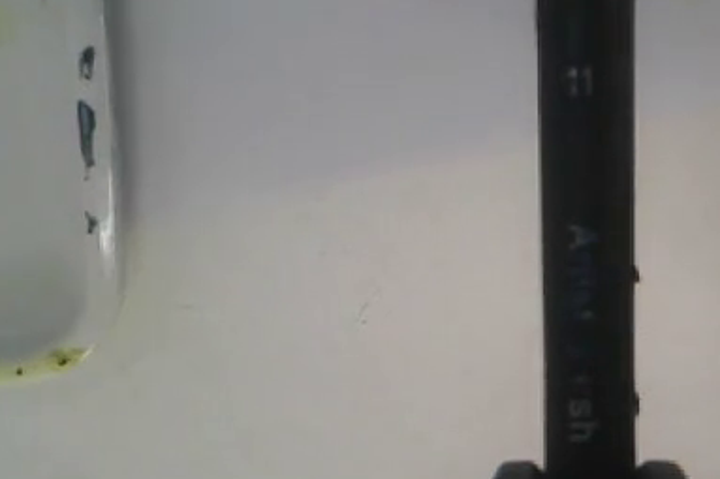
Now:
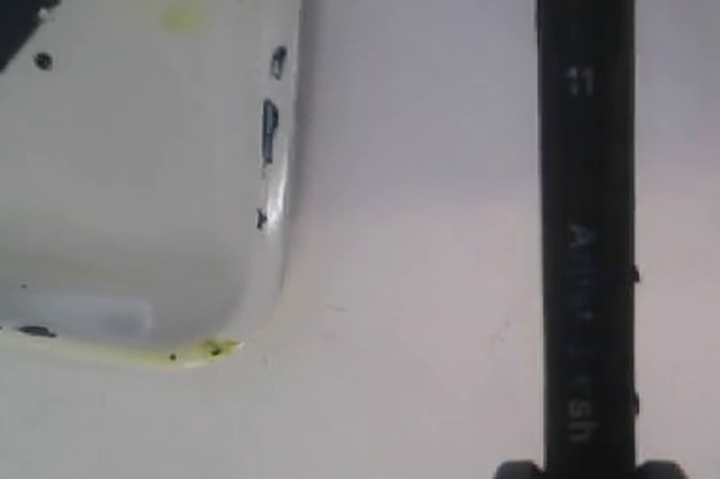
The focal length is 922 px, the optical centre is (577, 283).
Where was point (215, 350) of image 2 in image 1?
[61, 360]
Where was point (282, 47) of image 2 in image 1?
[90, 48]
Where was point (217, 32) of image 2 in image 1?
[21, 37]
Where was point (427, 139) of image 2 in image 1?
[254, 129]
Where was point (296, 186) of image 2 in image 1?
[125, 187]
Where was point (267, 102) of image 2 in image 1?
[81, 104]
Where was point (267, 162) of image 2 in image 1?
[90, 164]
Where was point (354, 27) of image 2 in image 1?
[163, 21]
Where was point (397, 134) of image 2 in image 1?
[223, 126]
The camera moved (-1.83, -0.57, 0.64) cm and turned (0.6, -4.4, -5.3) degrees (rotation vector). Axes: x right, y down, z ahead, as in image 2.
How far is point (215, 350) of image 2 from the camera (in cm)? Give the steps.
Match in image 1: (61, 360)
Lens distortion: small
With the camera's turn undone = (61, 360) rotated by (-0.6, 4.4, 5.3) degrees = (145, 324)
Shift in x = 145 - 215 = -70 px
Pixels from centre = 145 - 577 = -432 px
Depth = (focal length * move right - pixels from centre * move ahead) / shift = (922 * (-1.83) - (-432) * 0.64) / (-70) = (-1687.26 - (-276.48)) / (-70) = -1410.78 / (-70) = 20.2 cm
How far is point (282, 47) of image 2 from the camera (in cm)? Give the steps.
Match in image 1: (90, 48)
Lens distortion: small
With the camera's turn undone = (90, 48) rotated by (-0.6, 4.4, 5.3) degrees = (200, 27)
Shift in x = 200 - 282 = -82 px
Pixels from centre = 200 - 577 = -377 px
Depth = (focal length * move right - pixels from centre * move ahead) / shift = (922 * (-1.83) - (-377) * 0.64) / (-82) = (-1687.26 - (-241.28)) / (-82) = -1445.98 / (-82) = 17.6 cm
